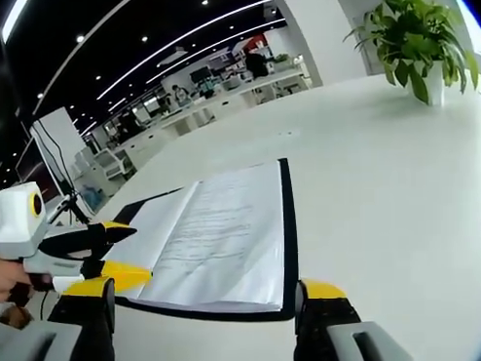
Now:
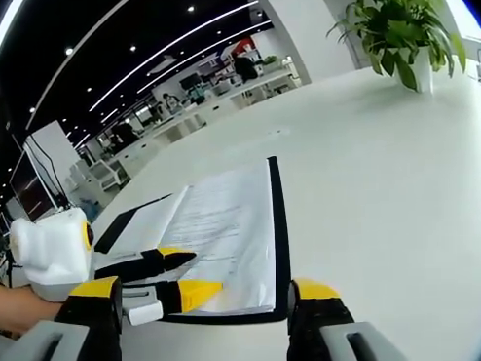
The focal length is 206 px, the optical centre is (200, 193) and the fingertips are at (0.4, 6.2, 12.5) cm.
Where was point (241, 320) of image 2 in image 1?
[249, 318]
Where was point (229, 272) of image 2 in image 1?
[237, 270]
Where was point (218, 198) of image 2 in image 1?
[229, 195]
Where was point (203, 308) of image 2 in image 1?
[211, 305]
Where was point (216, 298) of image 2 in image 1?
[224, 295]
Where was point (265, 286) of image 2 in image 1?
[273, 285]
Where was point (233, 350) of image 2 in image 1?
[239, 347]
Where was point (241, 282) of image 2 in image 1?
[249, 281]
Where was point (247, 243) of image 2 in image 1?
[256, 242]
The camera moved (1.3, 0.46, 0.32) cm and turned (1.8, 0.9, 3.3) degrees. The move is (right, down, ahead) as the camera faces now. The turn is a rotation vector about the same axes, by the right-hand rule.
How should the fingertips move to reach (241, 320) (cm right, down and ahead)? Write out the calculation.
Match in image 1: (249, 318)
Lens distortion: too large to triangulate
Estimated depth ≈ 16.1 cm
Right of the camera ≈ 3.8 cm
Down from the camera ≈ 11.6 cm
From the fingertips = (right, down, depth) - fingertips = (3.8, 11.6, 16.1) - (0.4, 6.2, 12.5) = (3.4, 5.4, 3.6) cm
Is that point where the fingertips would close? no
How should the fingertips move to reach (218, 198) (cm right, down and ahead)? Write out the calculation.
Match in image 1: (229, 195)
Lens distortion: small
With the camera's turn undone = (229, 195) rotated by (-1.8, -0.9, -3.3) degrees = (226, 200)
Parallax in x = 226 - 218 = 8 px, too small to triangulate
Estimated depth ≈ 35.2 cm
Right of the camera = (x - centre x) × depth / focal length = (218 - 200) × 35.2 / 206 = 3.1 cm
Down from the camera = (y - centre y) × depth / focal length = (198 - 193) × 35.2 / 206 = 0.9 cm
From the fingertips = (right, down, depth) - fingertips = (3.1, 0.9, 35.2) - (0.4, 6.2, 12.5) = (2.7, -5.3, 22.7) cm
Is that point where the fingertips would close? no
